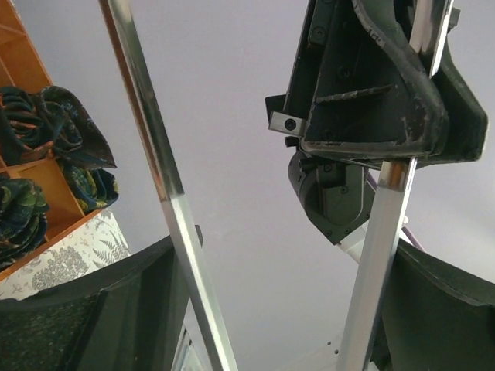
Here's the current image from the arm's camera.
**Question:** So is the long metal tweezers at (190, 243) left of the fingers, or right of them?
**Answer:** left

